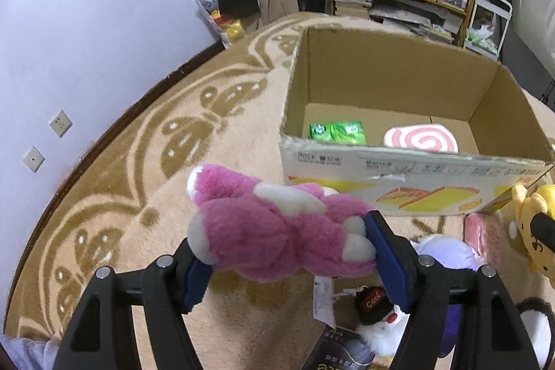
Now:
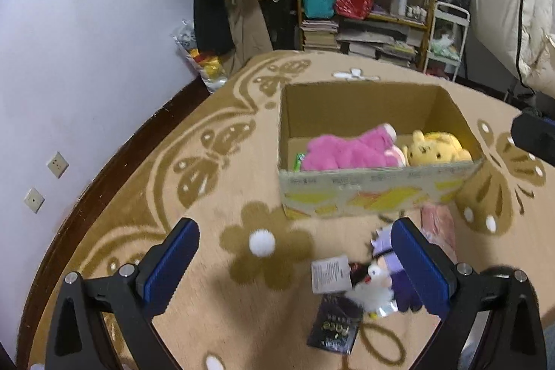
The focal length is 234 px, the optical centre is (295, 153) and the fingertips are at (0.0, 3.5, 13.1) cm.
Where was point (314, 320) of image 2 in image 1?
[307, 359]
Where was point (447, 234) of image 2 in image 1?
[492, 254]
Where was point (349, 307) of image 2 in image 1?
[358, 348]
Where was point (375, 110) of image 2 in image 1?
[415, 81]
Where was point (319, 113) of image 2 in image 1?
[347, 75]
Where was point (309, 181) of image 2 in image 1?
[328, 159]
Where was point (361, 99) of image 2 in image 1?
[402, 62]
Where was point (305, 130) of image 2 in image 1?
[327, 95]
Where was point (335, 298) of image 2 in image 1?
[340, 333]
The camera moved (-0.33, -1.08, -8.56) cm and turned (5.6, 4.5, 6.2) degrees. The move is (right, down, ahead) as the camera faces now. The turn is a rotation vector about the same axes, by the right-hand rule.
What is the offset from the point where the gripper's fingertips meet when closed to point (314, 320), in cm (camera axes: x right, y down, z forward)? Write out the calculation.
Same point in image 1: (307, 359)
Lens distortion: too large to triangulate
Estimated depth ≈ 19.0 cm
Right of the camera ≈ 2.0 cm
Down from the camera ≈ 16.9 cm
From the fingertips = (right, down, depth) - fingertips = (2.0, 16.9, 19.0) - (0.0, 3.5, 13.1) = (2.0, 13.4, 5.9) cm
Would closing now pinch that exact spot? no
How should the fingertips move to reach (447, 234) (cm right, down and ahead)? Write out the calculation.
Same point in image 1: (492, 254)
Lens distortion: too large to triangulate
Estimated depth ≈ 24.0 cm
Right of the camera ≈ 19.6 cm
Down from the camera ≈ 10.5 cm
From the fingertips = (right, down, depth) - fingertips = (19.6, 10.5, 24.0) - (0.0, 3.5, 13.1) = (19.6, 7.0, 10.9) cm
Would closing now pinch that exact spot? no
